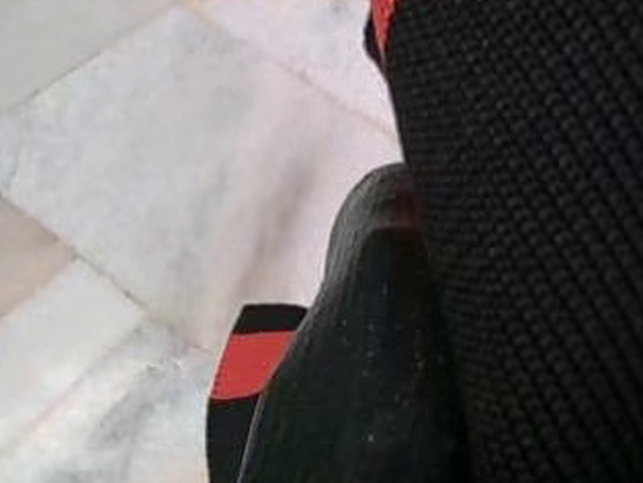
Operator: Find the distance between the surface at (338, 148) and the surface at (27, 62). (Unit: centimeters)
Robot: 42.4
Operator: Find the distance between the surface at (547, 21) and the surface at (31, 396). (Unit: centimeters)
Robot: 95.2
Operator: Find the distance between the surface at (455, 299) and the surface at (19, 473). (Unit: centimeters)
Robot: 93.2
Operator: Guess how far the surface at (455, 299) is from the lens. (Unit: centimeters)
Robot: 6.0
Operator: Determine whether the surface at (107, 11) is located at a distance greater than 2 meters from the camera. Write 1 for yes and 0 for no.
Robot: 0
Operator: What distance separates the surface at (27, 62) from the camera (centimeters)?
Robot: 108.4
